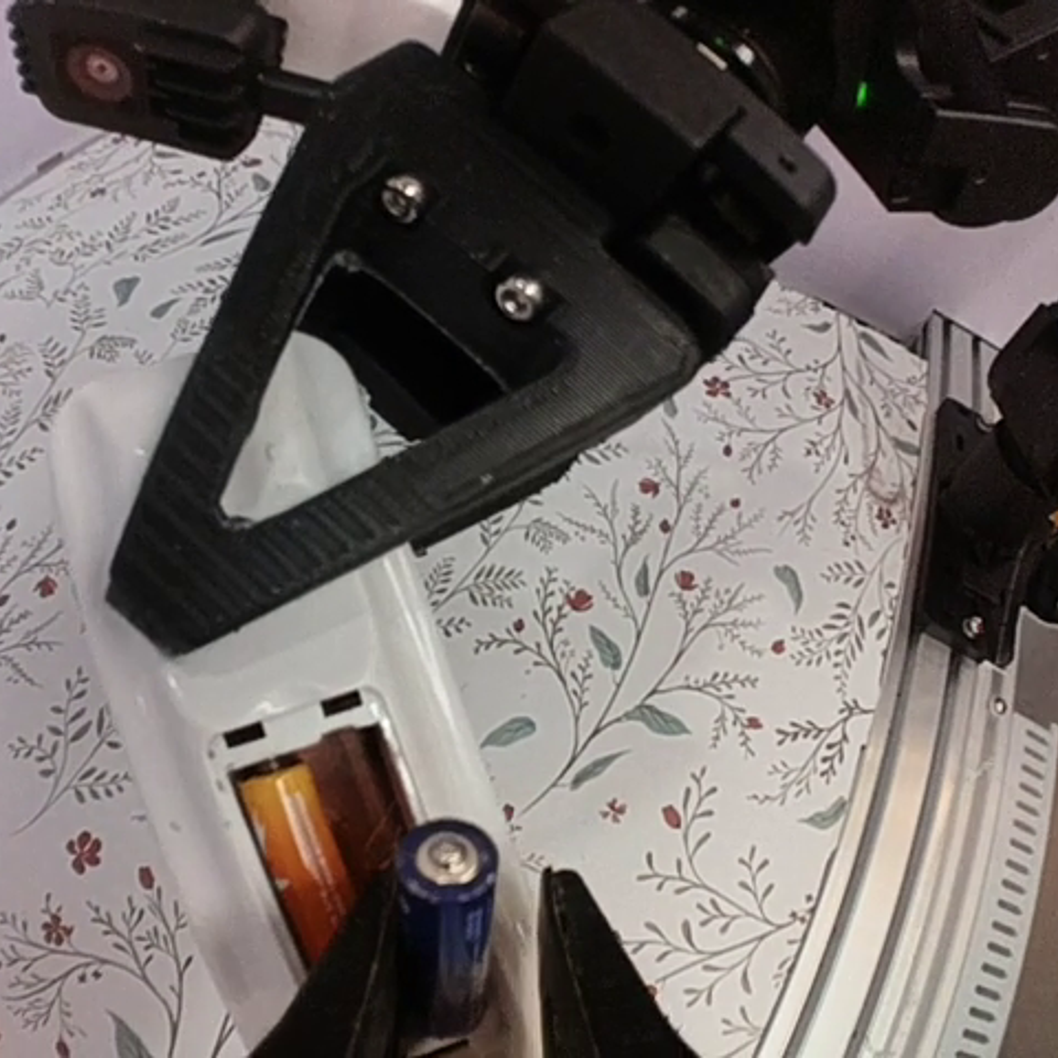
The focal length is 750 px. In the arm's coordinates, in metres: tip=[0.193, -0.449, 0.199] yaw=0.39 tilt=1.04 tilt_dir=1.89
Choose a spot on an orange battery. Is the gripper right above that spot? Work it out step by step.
Orange battery: at (285, 810)
Spot straight below the gripper: (474, 907)
Error right in the picture ~ -0.025 m
Error up in the picture ~ 0.011 m
Picture right, in the arm's axes = (cos(yaw), sin(yaw)) = (cos(0.39), sin(0.39)) = (0.925, 0.380)
Picture up, in the arm's axes = (-sin(yaw), cos(yaw)) = (-0.380, 0.925)
Move = error right * picture right + error up * picture up = -0.025 * (0.925, 0.380) + 0.011 * (-0.380, 0.925) = (-0.027, 0.001) m
New position = tip + move = (0.193, -0.449) + (-0.027, 0.001) = (0.166, -0.448) m
Length of the move = sqrt((-0.027)**2 + 0.001**2) = 0.027 m
Lined up (within 0.02 m)? 0.027 >= 0.02, so no
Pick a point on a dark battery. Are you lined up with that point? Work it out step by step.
Dark battery: at (446, 860)
Spot straight below the gripper: (474, 907)
Error right in the picture ~ -0.005 m
Error up in the picture ~ 0.003 m
Picture right, in the arm's axes = (cos(yaw), sin(yaw)) = (cos(0.39), sin(0.39)) = (0.925, 0.380)
Picture up, in the arm's axes = (-sin(yaw), cos(yaw)) = (-0.380, 0.925)
Move = error right * picture right + error up * picture up = -0.005 * (0.925, 0.380) + 0.003 * (-0.380, 0.925) = (-0.006, 0.001) m
New position = tip + move = (0.193, -0.449) + (-0.006, 0.001) = (0.187, -0.448) m
Length of the move = sqrt((-0.006)**2 + 0.001**2) = 0.006 m
Lined up (within 0.02 m)? 0.006 < 0.02, so yes
